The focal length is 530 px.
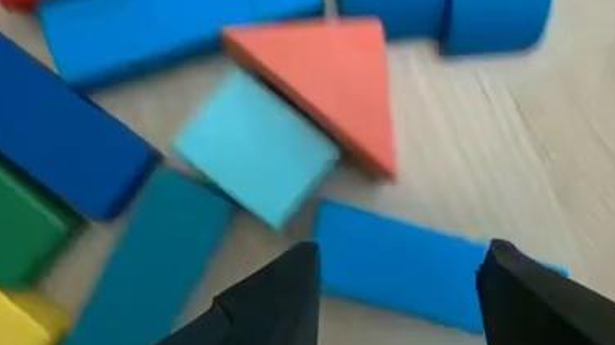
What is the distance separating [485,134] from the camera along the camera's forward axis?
6.40 inches

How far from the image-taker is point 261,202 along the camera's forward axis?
0.145m

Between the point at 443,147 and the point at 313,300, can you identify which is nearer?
the point at 313,300

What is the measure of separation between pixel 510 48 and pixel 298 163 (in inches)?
2.88

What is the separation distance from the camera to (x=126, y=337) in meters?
0.149

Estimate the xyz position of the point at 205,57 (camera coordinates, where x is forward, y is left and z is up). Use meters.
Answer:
(0.162, 0.030, 0.035)

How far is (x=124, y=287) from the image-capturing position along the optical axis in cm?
14.9

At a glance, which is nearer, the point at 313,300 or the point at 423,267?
the point at 313,300

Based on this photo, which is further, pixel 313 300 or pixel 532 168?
pixel 532 168

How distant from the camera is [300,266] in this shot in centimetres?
9.0

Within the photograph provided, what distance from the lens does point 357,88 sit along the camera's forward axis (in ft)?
0.442

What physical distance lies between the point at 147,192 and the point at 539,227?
0.118 meters

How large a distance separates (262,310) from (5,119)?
0.114 metres

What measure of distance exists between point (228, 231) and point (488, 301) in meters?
0.088

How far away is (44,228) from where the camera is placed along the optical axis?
14.9cm

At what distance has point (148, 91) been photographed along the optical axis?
164 mm

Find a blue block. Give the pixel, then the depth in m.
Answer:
[401,266], 0.146 m

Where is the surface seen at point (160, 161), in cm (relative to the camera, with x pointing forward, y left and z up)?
(16.0, 4.3, 0.3)
